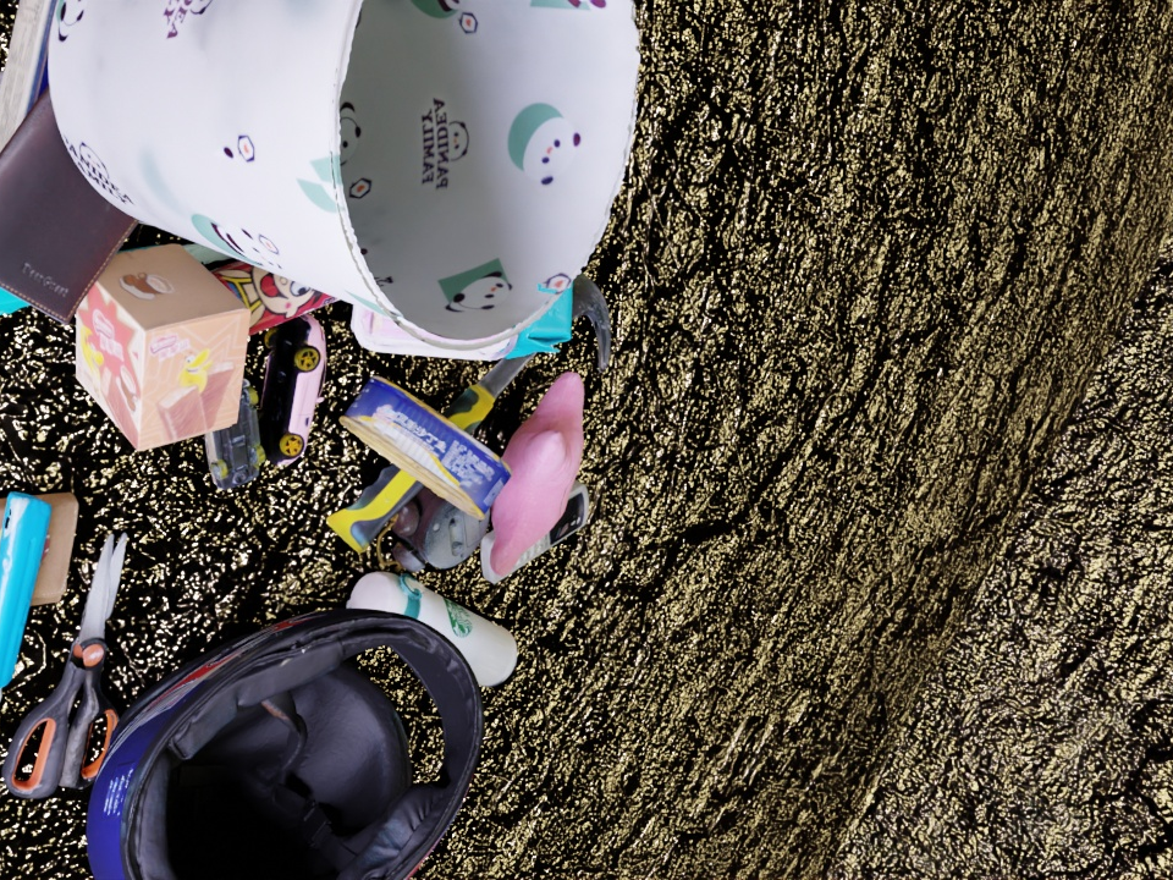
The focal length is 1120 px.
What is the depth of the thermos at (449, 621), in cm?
110.5
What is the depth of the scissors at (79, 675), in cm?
85.3
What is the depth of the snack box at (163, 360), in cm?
74.4
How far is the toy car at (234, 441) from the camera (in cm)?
85.8
